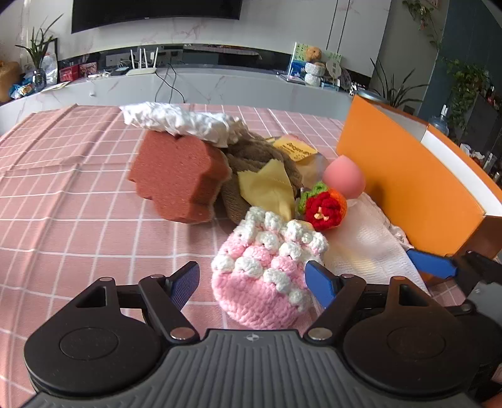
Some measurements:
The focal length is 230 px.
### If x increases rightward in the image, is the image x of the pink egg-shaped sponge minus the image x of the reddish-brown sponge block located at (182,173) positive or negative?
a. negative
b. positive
b. positive

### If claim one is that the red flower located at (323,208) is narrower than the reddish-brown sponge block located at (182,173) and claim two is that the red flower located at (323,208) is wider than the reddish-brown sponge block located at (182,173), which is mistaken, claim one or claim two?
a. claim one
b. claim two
b. claim two

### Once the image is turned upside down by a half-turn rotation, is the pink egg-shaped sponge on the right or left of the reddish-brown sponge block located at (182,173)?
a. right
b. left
b. left

